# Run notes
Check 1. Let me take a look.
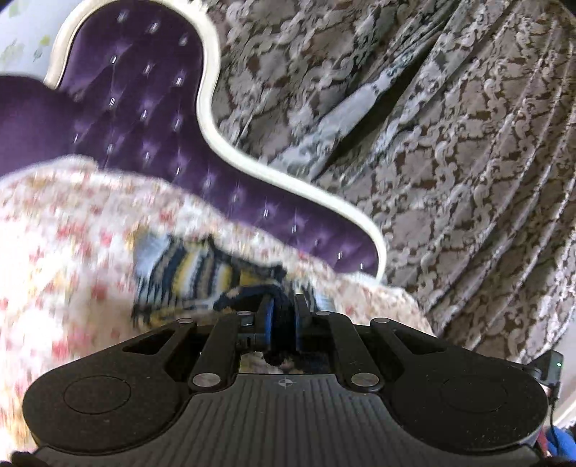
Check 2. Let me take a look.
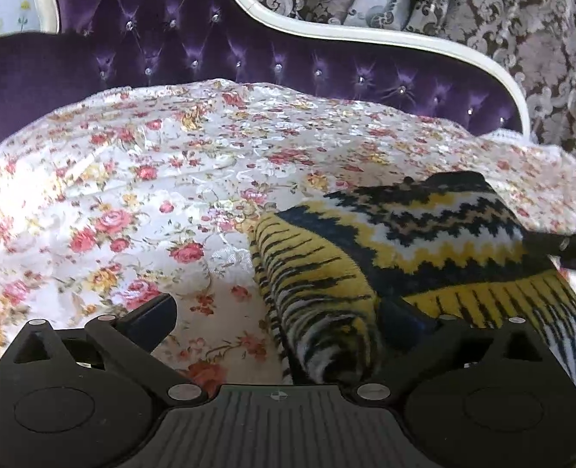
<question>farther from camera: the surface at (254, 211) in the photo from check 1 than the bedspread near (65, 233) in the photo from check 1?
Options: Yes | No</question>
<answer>Yes</answer>
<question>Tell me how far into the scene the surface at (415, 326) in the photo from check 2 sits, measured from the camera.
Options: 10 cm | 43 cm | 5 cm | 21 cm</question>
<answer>10 cm</answer>
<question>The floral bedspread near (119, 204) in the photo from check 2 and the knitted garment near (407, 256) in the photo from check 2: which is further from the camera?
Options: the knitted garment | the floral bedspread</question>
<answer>the floral bedspread</answer>
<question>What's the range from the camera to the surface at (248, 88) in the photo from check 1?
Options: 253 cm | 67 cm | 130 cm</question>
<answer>67 cm</answer>
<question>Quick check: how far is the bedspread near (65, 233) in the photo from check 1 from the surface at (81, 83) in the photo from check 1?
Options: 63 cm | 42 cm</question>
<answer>42 cm</answer>
